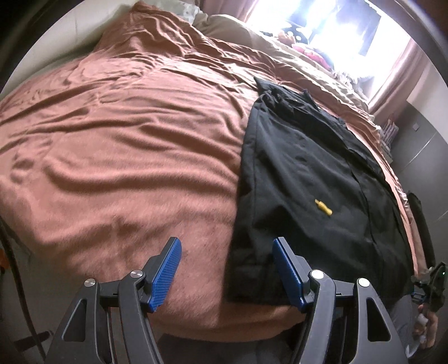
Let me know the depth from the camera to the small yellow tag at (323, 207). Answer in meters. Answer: Close to 0.183 m.
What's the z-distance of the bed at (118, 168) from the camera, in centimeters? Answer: It's roughly 14.3 cm from the lens.
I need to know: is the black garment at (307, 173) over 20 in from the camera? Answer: No
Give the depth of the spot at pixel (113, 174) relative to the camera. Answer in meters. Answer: About 0.137 m from the camera.
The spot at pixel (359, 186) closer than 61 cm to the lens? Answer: Yes
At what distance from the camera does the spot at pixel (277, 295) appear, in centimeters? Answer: Roughly 11.6 cm from the viewpoint.
